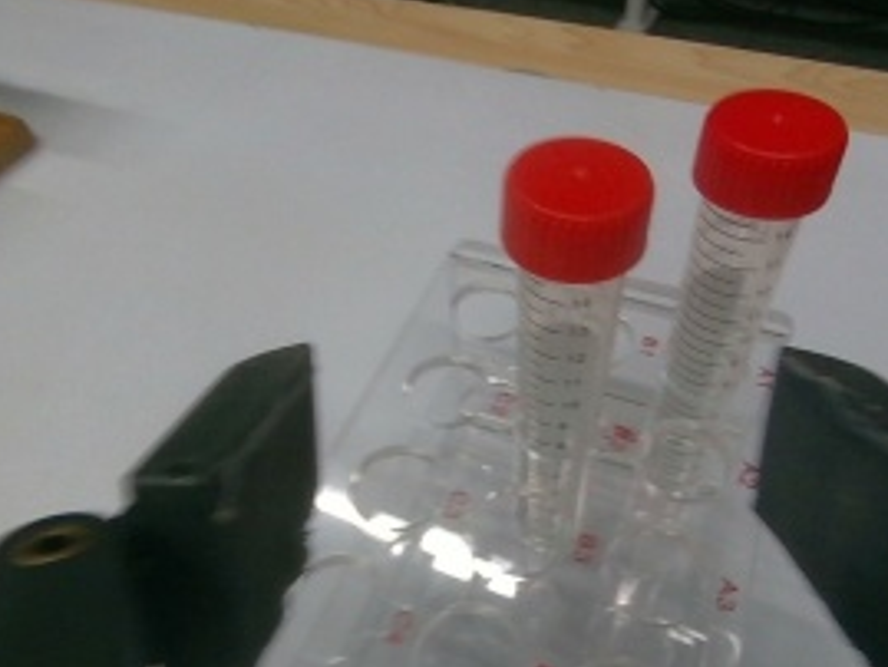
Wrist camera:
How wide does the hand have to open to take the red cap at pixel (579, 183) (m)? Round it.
0.02 meters
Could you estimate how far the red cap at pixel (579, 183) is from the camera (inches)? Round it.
4 inches
